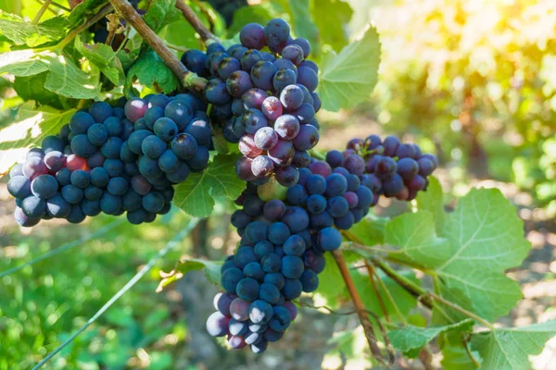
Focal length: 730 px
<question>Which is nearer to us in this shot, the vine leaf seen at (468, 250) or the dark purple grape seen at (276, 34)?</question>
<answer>The dark purple grape.</answer>
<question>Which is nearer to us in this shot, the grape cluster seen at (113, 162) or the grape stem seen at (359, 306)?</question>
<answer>The grape cluster.</answer>
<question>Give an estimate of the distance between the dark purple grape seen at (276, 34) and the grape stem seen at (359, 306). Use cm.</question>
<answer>They're about 18.9 centimeters apart.</answer>
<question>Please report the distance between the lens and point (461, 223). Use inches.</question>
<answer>It's 21.4 inches away.</answer>
